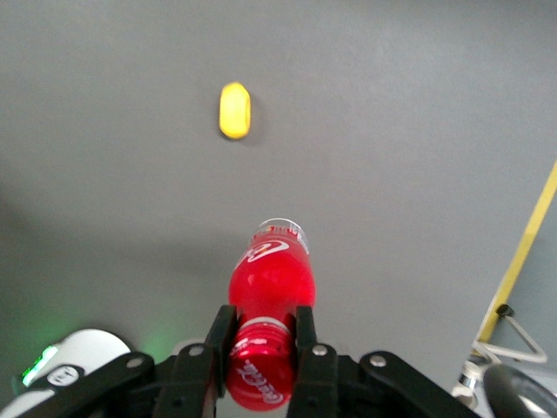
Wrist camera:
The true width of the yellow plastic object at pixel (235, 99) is 46 mm.
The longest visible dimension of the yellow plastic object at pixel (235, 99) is 85 mm.
